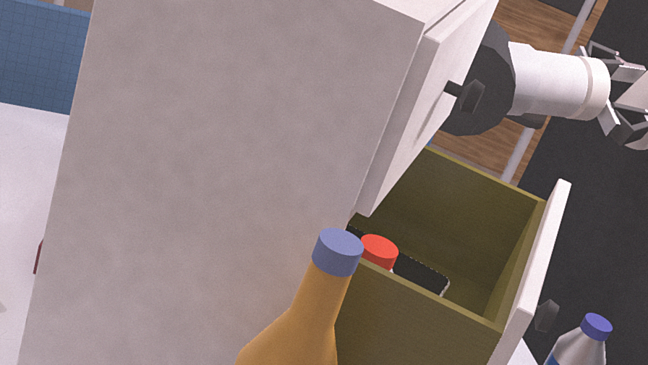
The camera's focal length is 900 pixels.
Point <562, 326> and point <44, 319>: which of them is farther from the lens? Tell me briefly. -> Of point <562, 326> and point <44, 319>, the camera is farther from point <562, 326>.
Point <583, 340> and point <216, 169>: which of them is farther from the lens? Tell me briefly. -> Of point <583, 340> and point <216, 169>, the camera is farther from point <583, 340>.
Point <393, 320> and point <442, 108>: which of them is farther from the lens? Tell me briefly. -> Of point <393, 320> and point <442, 108>, the camera is farther from point <442, 108>.
